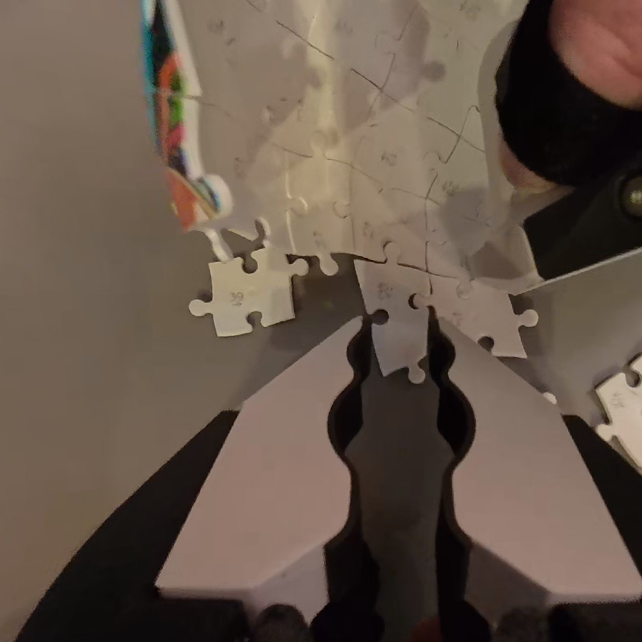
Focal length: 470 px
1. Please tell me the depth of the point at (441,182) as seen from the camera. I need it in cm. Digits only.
15.8
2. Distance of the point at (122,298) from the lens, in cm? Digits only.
17.8
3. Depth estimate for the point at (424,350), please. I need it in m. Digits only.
0.155
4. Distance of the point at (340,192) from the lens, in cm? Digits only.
15.5
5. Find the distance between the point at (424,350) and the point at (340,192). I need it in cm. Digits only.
5.8
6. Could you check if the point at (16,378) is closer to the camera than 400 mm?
Yes
